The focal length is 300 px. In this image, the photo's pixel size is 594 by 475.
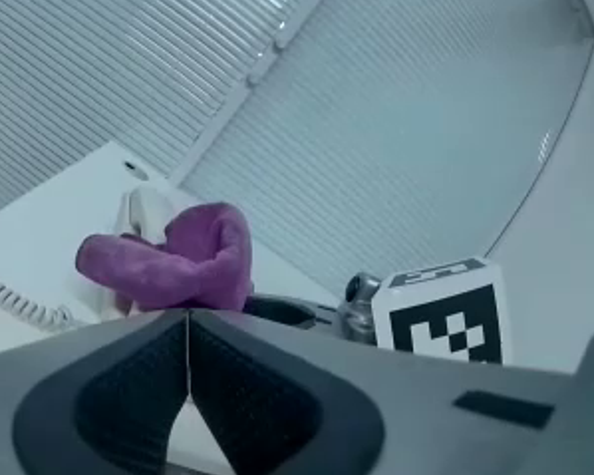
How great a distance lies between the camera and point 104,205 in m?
0.364

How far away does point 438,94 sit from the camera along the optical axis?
2.733 ft

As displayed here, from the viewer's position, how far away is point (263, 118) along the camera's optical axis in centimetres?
70.3

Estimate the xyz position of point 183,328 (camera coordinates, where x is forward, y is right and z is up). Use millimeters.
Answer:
(102, -38, -34)

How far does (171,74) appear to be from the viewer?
580mm

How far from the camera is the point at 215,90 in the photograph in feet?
2.071

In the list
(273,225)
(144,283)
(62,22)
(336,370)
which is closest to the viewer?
(336,370)

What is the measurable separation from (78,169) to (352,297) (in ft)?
1.388

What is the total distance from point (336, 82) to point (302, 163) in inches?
8.97

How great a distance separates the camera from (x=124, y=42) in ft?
1.663

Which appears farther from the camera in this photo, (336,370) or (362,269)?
(362,269)

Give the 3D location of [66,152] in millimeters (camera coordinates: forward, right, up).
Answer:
(568, -557, 193)

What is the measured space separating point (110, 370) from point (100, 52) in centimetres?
73.7

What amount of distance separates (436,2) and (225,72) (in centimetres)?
65.4

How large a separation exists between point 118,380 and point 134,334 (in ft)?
0.058

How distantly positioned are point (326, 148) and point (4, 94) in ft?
2.831

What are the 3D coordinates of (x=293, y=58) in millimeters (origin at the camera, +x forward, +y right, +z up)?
(661, 13, 427)

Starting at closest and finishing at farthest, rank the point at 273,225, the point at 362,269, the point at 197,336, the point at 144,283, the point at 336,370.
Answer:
the point at 336,370, the point at 197,336, the point at 144,283, the point at 273,225, the point at 362,269

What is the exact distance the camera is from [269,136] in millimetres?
728

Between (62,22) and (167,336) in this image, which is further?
(62,22)

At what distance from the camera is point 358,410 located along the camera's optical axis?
65mm

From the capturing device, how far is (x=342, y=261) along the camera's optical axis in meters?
0.966

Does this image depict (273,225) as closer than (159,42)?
No
